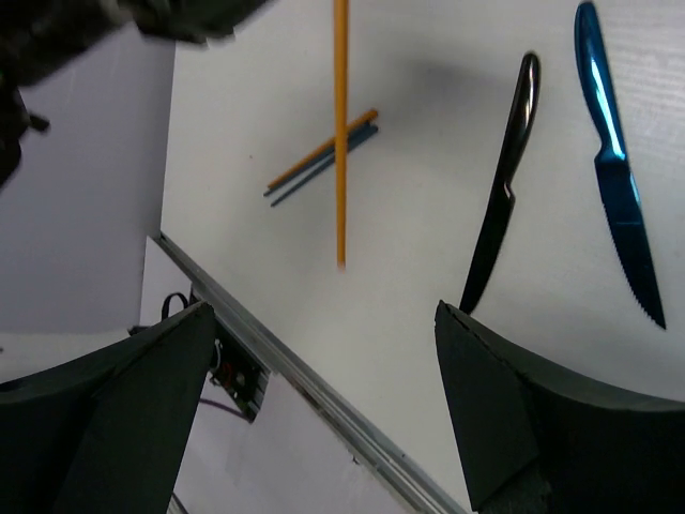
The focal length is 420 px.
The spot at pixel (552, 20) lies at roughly 28.8 centimetres from the camera.
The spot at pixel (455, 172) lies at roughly 35.2 centimetres from the camera.
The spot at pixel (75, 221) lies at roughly 72.1 centimetres from the camera.
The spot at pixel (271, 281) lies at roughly 55.3 centimetres from the camera.
